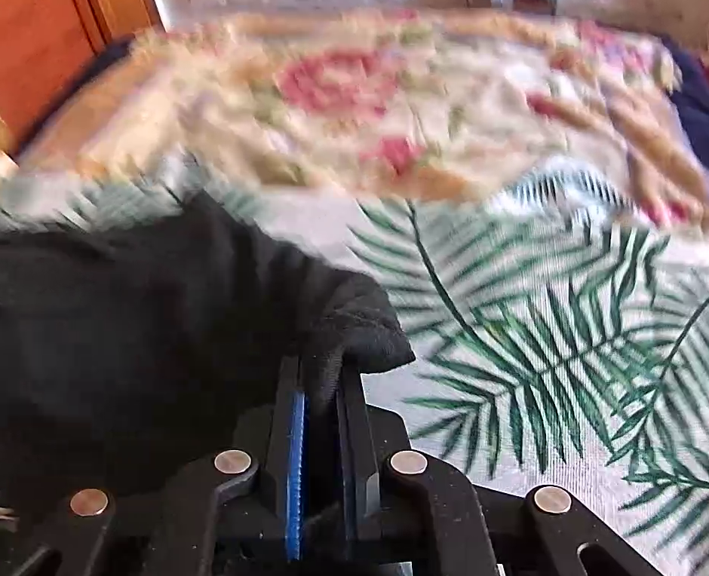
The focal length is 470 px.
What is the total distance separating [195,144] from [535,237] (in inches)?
26.87

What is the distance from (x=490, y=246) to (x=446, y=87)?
2.181 ft

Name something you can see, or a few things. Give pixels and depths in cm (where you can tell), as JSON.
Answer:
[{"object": "T-shirt", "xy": [20, 329], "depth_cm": 20.2}, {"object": "palm-leaf sheet", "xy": [548, 344]}]

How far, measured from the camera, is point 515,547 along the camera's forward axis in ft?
0.22

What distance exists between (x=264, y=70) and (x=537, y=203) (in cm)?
67.2

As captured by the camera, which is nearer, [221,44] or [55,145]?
[55,145]

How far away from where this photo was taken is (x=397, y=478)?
79 mm

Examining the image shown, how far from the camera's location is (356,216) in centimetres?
25.1

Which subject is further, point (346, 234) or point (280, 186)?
point (280, 186)

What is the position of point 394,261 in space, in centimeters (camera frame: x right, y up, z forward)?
(1.9, 1.2, 22.4)

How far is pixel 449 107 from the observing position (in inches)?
29.16

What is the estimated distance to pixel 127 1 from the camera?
1592 millimetres

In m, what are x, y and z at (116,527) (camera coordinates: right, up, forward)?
(-0.038, -0.041, 0.063)

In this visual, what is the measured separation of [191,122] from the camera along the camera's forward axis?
812mm

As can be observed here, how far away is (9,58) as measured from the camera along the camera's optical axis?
738 millimetres

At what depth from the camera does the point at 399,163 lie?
654 millimetres

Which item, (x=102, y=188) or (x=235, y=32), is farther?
(x=235, y=32)

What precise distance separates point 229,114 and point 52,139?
38.2 centimetres
